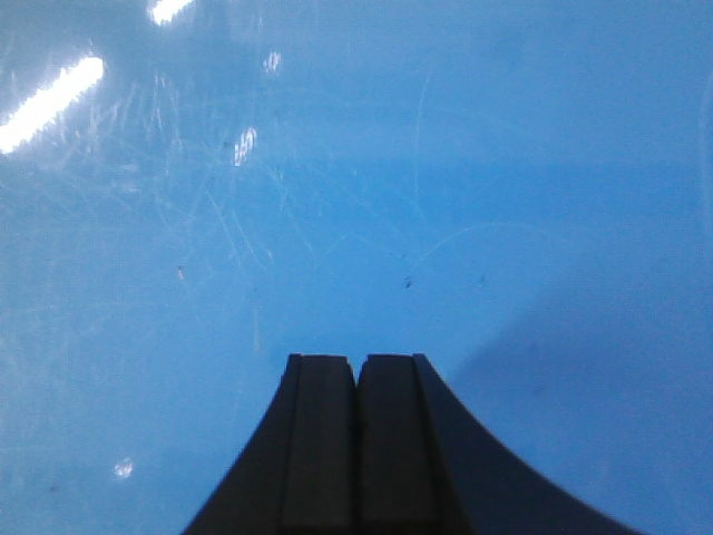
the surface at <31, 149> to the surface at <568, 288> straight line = 7.1 inches
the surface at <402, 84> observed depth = 7.2 inches
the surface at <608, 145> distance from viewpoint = 7.1 inches
